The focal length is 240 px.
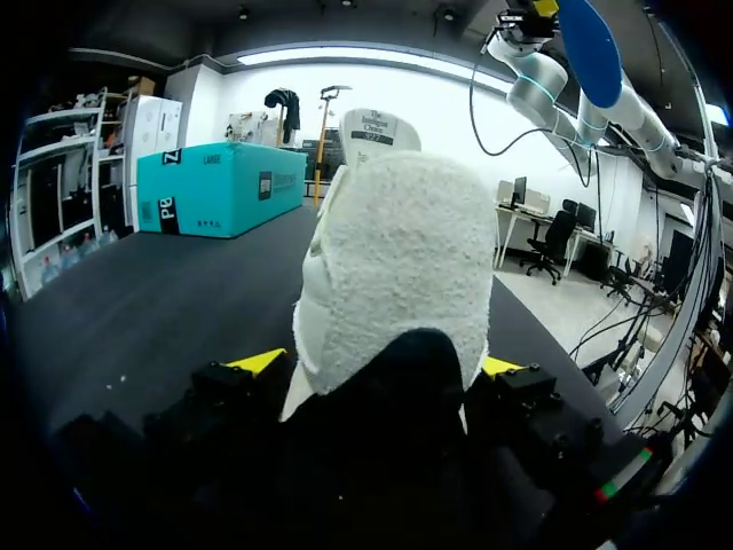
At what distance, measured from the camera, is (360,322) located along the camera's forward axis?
61 millimetres

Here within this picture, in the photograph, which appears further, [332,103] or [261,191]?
[332,103]

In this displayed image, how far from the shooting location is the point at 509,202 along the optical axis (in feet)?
9.413

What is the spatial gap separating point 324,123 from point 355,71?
1.278 m

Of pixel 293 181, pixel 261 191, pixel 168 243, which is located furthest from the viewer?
pixel 293 181

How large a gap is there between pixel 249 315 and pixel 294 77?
11.900 ft

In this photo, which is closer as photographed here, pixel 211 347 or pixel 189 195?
pixel 211 347

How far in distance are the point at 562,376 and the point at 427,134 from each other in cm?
324.2

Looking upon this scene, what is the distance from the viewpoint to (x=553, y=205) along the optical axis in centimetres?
297.5

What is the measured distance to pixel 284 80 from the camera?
2.426 m

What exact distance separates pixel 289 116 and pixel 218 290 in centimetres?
262.7

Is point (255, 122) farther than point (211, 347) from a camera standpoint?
Yes

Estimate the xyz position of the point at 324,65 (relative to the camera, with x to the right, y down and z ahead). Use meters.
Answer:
(-0.639, -2.769, 2.364)

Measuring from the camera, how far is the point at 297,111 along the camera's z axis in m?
2.108

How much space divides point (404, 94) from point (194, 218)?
3.207 m

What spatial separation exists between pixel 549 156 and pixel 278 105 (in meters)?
3.988

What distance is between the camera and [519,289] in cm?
219.3

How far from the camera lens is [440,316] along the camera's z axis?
6.0 cm

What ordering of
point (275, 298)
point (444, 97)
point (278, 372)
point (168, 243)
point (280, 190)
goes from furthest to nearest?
point (444, 97)
point (280, 190)
point (168, 243)
point (275, 298)
point (278, 372)

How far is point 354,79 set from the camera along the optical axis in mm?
2462

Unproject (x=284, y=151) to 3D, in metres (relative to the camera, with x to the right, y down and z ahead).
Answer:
(-0.202, -0.272, 0.486)

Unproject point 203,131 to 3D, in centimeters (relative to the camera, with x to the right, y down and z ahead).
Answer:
(-241.8, -198.6, 240.2)

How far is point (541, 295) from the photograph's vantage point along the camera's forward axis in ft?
6.970
